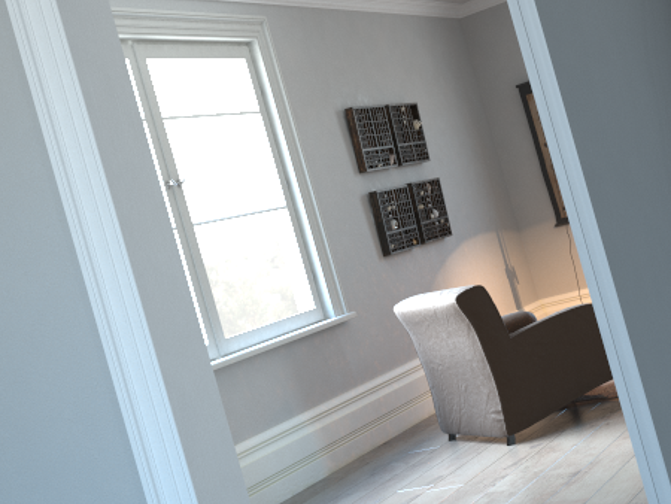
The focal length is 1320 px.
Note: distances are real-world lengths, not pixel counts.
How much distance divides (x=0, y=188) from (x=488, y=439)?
385 centimetres

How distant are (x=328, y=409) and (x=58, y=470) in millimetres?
3778

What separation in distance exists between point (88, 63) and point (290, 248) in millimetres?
4312

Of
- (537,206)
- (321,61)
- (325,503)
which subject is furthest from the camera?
(537,206)

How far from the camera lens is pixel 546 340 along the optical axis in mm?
6483

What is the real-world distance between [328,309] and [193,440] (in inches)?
167

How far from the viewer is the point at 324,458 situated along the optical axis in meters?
7.03

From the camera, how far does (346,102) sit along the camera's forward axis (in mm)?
8400

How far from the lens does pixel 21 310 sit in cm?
351

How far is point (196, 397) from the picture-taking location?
3413mm

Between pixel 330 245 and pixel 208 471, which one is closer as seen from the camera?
pixel 208 471

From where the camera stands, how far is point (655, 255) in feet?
7.17

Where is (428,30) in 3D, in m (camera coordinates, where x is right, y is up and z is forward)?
(0.69, 1.64, 9.87)

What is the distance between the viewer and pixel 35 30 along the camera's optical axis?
11.0 ft

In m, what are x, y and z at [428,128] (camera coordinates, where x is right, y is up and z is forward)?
(0.66, 0.87, 9.42)

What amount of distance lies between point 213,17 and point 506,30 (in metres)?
3.74

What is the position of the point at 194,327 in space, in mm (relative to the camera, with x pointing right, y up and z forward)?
(-373, -200, 3484)

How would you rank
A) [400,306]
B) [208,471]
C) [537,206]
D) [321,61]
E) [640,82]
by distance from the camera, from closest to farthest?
1. [640,82]
2. [208,471]
3. [400,306]
4. [321,61]
5. [537,206]

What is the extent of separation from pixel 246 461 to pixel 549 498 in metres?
1.86

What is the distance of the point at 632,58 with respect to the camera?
2.32m

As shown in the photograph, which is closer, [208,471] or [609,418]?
[208,471]

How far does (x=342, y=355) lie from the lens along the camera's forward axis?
7.55 m

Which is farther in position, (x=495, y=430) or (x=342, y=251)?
(x=342, y=251)
